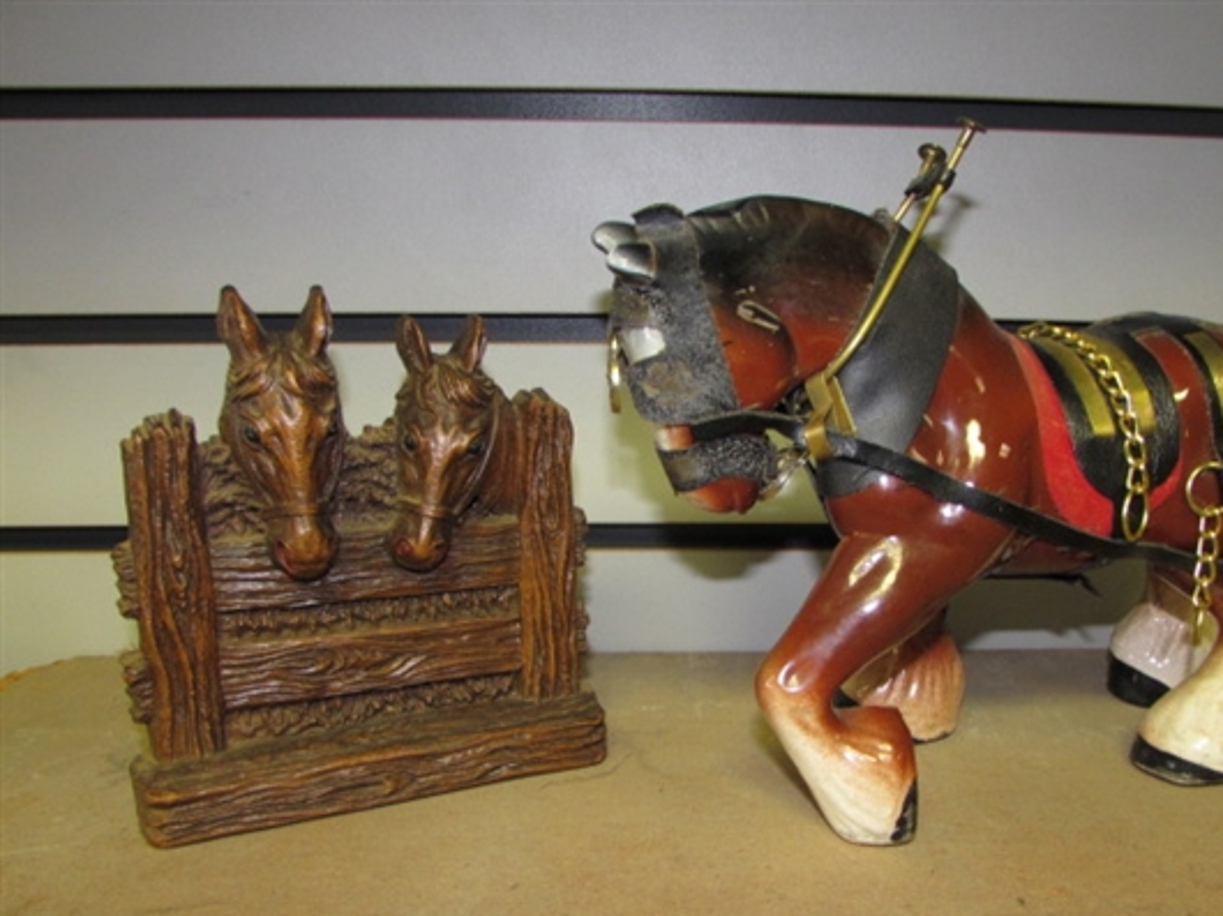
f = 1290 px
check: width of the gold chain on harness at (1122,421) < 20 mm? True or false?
True.
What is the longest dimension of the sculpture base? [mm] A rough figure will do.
Estimated 144 mm.
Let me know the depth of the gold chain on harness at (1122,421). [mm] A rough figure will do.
About 387 mm from the camera.
